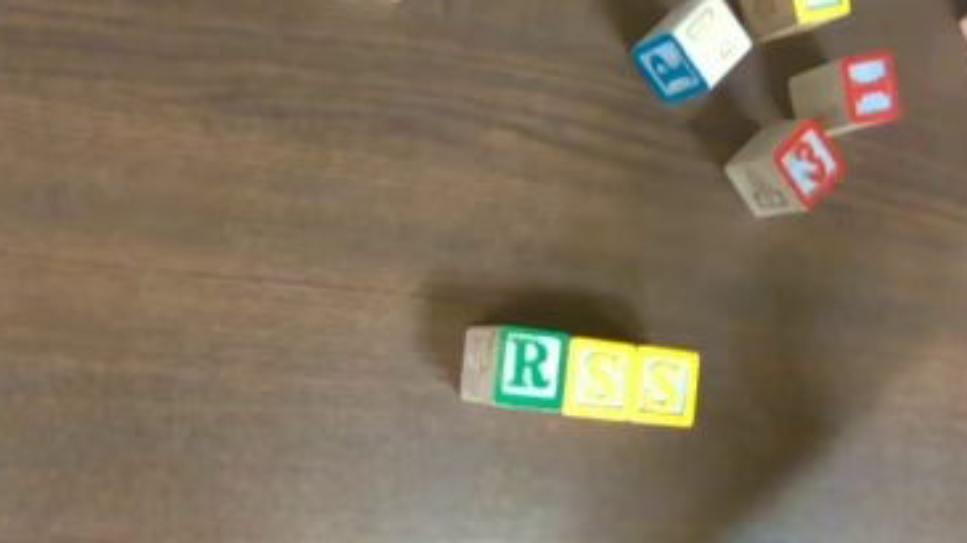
the green block at (533, 348) real width: 2.7 cm.
distance camera to the blue-edged block at (663, 64): 36.5 cm.
